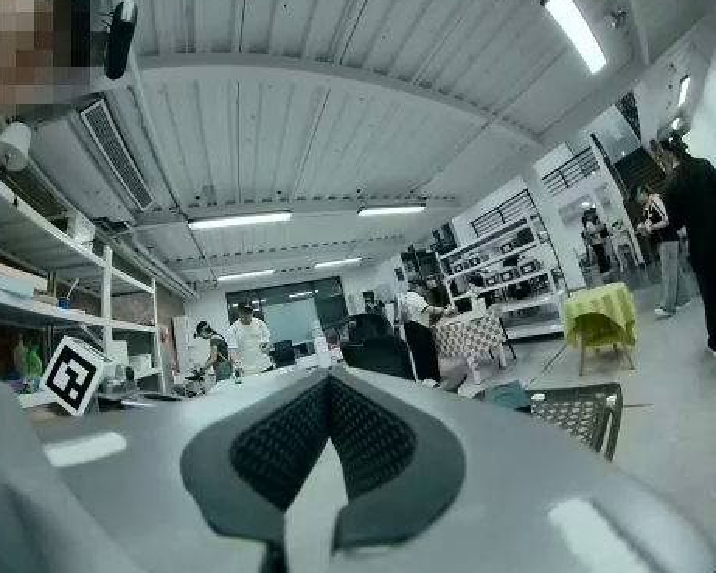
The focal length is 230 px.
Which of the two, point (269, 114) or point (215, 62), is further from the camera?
point (269, 114)

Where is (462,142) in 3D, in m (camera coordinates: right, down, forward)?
(1.427, -1.851, 2.638)

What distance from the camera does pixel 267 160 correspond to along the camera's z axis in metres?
2.092

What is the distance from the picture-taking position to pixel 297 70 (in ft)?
3.572

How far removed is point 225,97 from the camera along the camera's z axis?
48.26 inches

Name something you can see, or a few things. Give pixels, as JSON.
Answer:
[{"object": "table", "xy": [600, 308]}]

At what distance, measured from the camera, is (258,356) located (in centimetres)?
247.0

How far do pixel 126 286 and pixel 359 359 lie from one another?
7.408 ft

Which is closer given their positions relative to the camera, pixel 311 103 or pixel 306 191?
pixel 311 103

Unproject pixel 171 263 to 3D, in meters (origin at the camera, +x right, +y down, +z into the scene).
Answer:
(-3.601, -0.359, 3.706)

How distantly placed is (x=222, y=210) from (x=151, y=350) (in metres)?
1.875

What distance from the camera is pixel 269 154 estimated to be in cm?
201.2

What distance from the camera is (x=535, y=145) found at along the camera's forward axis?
8.805 feet

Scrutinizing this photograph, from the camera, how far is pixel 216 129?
1485mm

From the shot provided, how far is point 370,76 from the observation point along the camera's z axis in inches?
53.46

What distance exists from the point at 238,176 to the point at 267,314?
3142mm

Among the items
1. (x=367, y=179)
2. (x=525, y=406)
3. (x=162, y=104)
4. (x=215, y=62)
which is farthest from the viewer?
(x=367, y=179)

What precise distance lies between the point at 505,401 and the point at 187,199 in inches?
128.41
